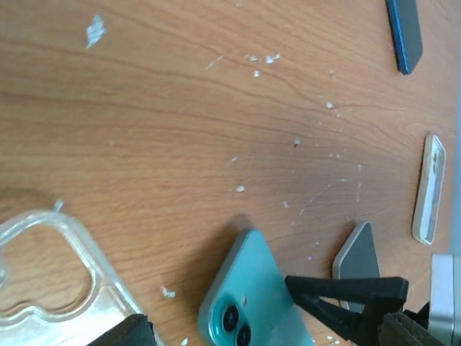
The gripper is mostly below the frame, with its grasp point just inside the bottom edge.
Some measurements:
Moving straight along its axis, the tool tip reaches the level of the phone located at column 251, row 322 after 8.1 cm.
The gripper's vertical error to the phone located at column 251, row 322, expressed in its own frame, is 7.1 cm down.
